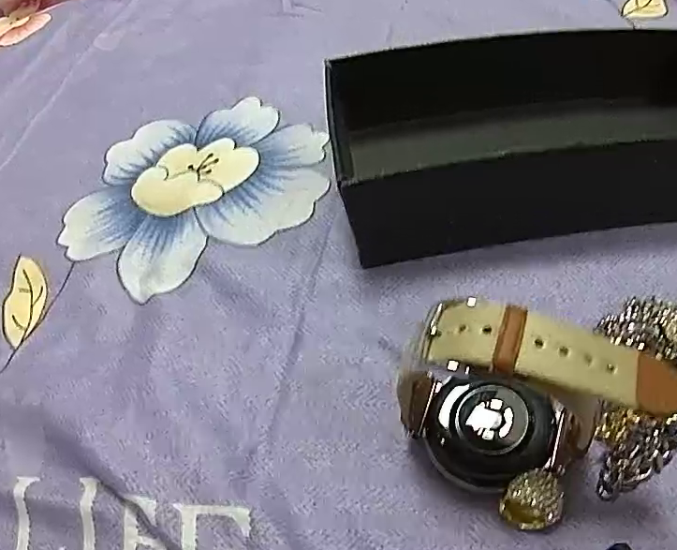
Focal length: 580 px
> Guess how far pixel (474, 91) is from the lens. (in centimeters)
25.6 cm
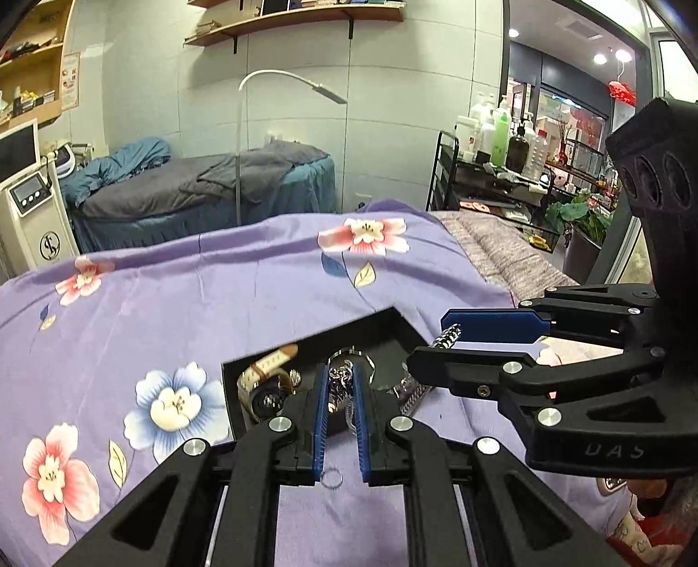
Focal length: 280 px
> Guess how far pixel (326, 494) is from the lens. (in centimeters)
18.0 cm
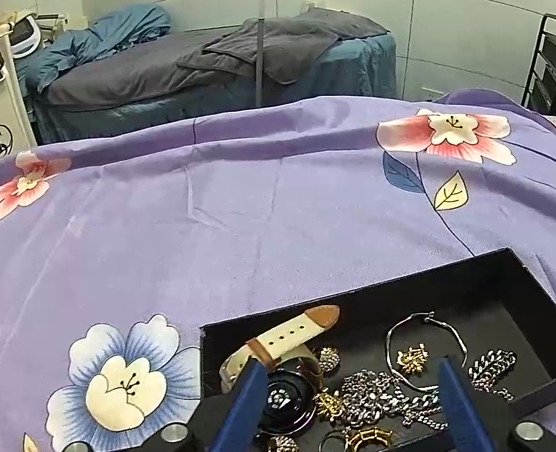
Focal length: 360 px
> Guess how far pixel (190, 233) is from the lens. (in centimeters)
32.4 cm
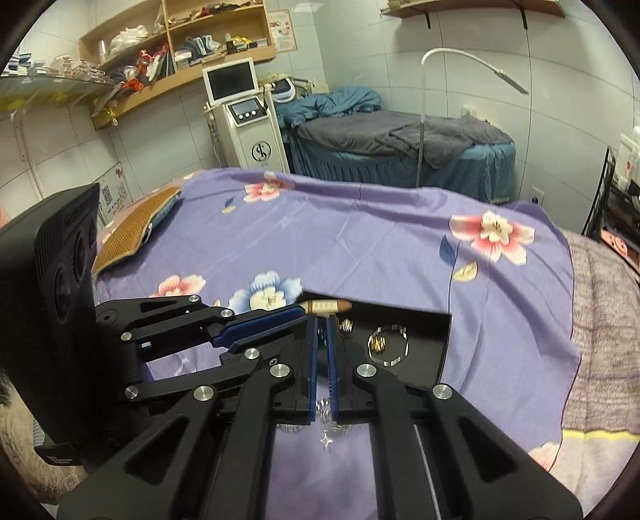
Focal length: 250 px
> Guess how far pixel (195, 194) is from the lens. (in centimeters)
80.8 cm
